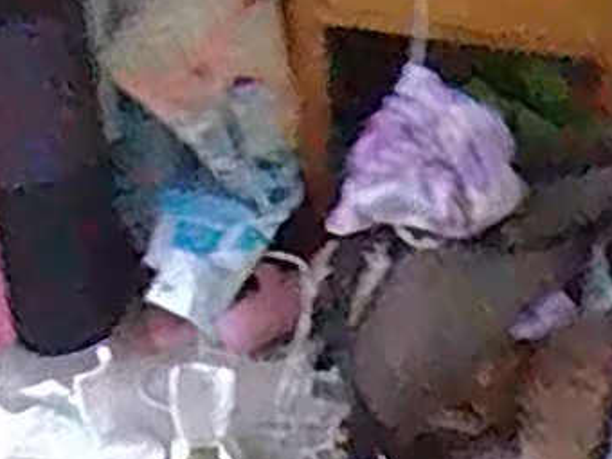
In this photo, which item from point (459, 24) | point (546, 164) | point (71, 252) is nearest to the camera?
point (546, 164)

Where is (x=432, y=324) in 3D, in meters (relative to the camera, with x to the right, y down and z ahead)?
(0.175, 0.132, 1.856)

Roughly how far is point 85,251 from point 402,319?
1.882ft

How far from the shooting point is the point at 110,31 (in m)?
1.99

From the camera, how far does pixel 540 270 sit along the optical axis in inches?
71.09

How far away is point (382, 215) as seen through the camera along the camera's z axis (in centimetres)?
185.5

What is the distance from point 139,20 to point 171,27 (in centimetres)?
5.1

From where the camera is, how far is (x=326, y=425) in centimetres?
191.7

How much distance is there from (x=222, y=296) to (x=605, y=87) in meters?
0.67

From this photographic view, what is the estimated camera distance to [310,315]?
1.95 m

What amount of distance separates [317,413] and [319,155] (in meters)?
0.41

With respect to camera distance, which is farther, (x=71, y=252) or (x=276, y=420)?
(x=71, y=252)

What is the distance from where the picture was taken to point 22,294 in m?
2.14

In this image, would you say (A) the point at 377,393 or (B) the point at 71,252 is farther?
(B) the point at 71,252

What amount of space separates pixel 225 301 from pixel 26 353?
33.8cm

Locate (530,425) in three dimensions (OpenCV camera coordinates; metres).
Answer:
(0.308, 0.271, 1.870)

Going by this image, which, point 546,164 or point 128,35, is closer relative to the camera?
point 546,164

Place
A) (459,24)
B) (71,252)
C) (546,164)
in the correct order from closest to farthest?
(546,164) → (459,24) → (71,252)

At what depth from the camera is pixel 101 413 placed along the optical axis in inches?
77.63

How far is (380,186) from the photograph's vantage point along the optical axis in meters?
1.86

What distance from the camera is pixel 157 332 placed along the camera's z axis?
212.7 centimetres

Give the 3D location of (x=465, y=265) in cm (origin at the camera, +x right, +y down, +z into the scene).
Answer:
(21.6, 4.9, 182.8)

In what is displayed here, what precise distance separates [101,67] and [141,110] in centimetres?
9.4
